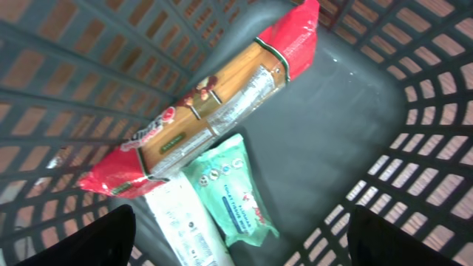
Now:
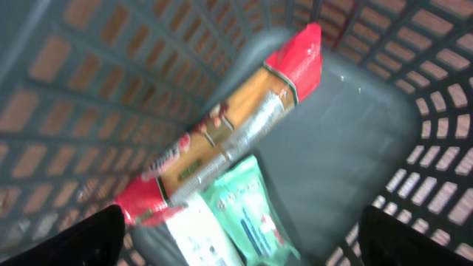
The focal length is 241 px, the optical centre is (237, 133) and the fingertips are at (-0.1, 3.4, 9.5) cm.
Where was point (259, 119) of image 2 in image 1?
[248, 95]
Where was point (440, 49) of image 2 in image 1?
[437, 34]
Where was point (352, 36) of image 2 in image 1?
[349, 16]
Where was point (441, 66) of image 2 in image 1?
[435, 53]
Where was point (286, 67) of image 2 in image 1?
[280, 43]
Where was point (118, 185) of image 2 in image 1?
[95, 154]
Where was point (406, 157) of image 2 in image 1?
[390, 143]
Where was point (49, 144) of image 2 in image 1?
[15, 100]
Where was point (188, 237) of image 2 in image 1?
[167, 212]
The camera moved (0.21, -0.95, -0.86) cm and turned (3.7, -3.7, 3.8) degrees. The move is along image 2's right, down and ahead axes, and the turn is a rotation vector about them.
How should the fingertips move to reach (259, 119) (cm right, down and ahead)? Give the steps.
Same point in image 1: (248, 95)
Lens distortion: small
Without the rotation = (248, 95) rotated by (-3.7, 3.7, -3.8) degrees = (261, 110)
Parallax in y = 110 - 119 = -9 px, too small to triangulate
Depth ≈ 25.5 cm
Right of the camera = (x - centre x) × depth / focal length = (259 - 237) × 25.5 / 241 = 2.3 cm
Down from the camera = (y - centre y) × depth / focal length = (119 - 133) × 25.5 / 241 = -1.5 cm
Offset = (right, down, depth) - fingertips = (2.3, -1.5, 25.5) - (-0.1, 3.4, 9.5) = (2.4, -4.9, 16.0) cm
If I closed now, would that point be between the fingertips? no
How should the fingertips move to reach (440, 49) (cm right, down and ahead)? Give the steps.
Same point in image 1: (437, 34)
Lens distortion: small
Without the rotation = (437, 34) rotated by (-3.7, 3.7, -3.8) degrees = (452, 33)
Parallax in y = 33 - 49 = -16 px
Pixels from centre = 33 - 133 = -100 px
Depth = (focal length × move down - pixels from centre × move ahead) / parallax = (241 × (-0.95) - (-100) × (-0.86)) / (-16) = (-228.95 - 86) / (-16) = -314.95 / (-16) = 19.7 cm
Right of the camera ≈ 16.9 cm
Down from the camera ≈ -7.0 cm
Offset = (right, down, depth) - fingertips = (16.9, -7.0, 19.7) - (-0.1, 3.4, 9.5) = (17.0, -10.4, 10.2) cm
If I closed now, would that point be between the fingertips? no
